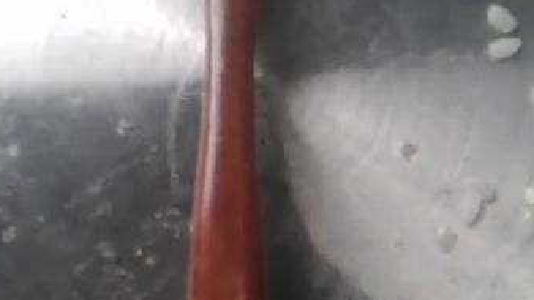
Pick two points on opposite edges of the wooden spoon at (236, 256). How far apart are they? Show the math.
Actual size ≈ 1.0 cm
Opposite edges: (192, 256), (261, 257)
Size in the image = √((261 - 192)² + (257 - 256)²) = 69 px
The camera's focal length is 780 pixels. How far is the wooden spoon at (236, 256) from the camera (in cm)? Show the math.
Distance = focal length · actual size / size in the image = 780 · 1.0 / 69 = 11.3 cm
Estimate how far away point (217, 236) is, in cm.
11.4
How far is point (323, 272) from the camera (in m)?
0.128
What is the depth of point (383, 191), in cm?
12.7
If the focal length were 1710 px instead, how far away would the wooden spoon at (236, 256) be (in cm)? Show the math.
Distance = focal length · actual size / size in the image = 1710 · 1.0 / 69 = 24.8 cm
